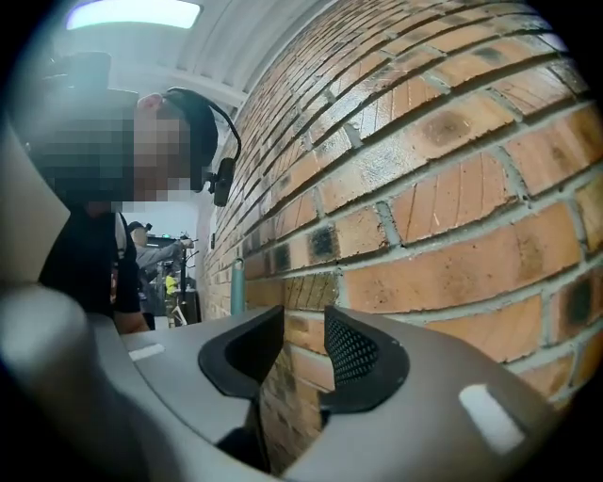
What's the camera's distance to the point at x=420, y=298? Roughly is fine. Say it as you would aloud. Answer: nine centimetres
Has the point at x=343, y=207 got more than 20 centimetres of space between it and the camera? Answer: no
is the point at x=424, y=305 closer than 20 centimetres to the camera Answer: yes
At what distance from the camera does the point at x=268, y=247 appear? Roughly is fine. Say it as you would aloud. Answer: twenty-eight centimetres
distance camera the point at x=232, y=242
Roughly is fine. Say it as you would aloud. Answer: forty-nine centimetres
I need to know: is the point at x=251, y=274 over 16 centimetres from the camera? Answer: yes
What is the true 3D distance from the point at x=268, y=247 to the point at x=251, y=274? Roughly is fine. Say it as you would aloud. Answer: eleven centimetres
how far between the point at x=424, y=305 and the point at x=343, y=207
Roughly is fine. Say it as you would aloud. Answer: thirteen centimetres
